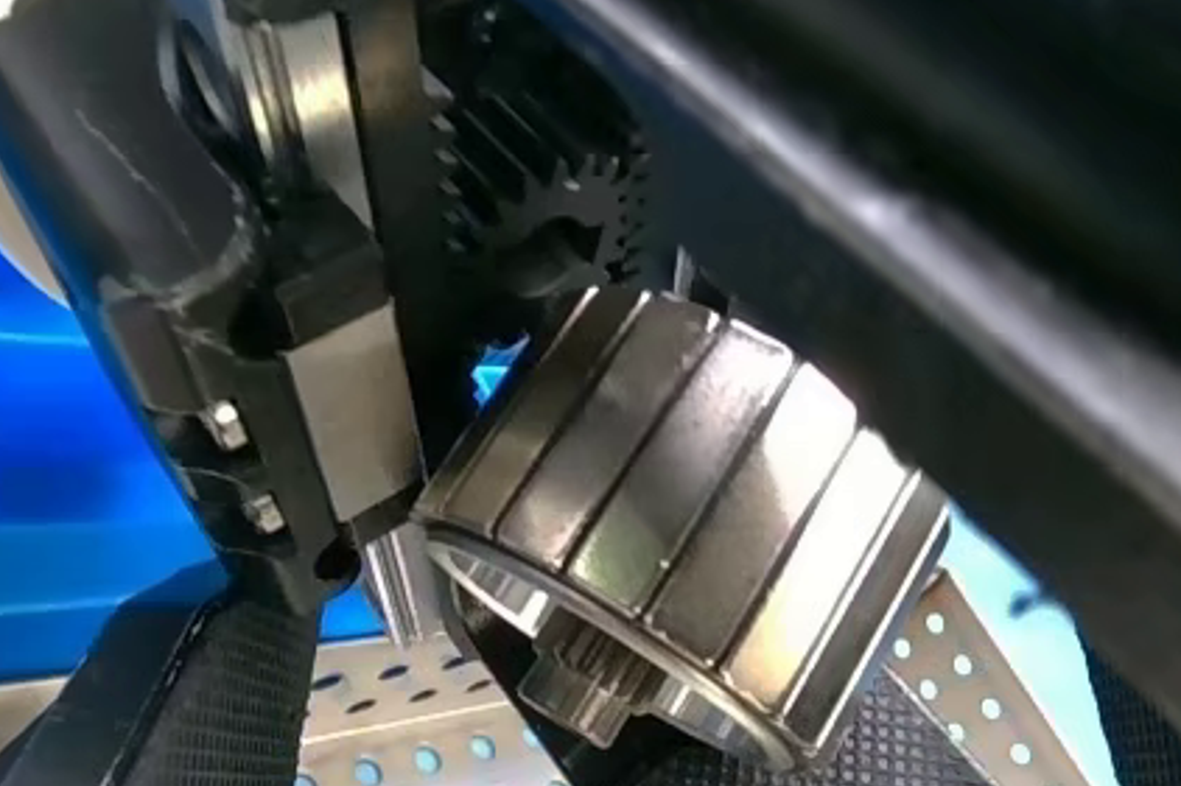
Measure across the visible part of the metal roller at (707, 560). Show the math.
Actual size ≈ 3.1 cm
Edge pixels: (489, 408), (863, 670)
Size in pixels = √((863 − 489)² + (670 − 408)²) = 457 px
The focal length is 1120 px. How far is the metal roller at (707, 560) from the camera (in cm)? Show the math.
Distance from the camera = focal length × actual size ÷ size in pixels = 1120 × 3.1 ÷ 457 = 7.6 cm
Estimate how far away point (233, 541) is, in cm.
7.8
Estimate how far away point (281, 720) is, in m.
0.09
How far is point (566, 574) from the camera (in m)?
0.07
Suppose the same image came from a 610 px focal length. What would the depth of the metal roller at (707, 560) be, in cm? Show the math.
Distance from the camera = focal length × actual size ÷ size in pixels = 610 × 3.1 ÷ 457 = 4.1 cm
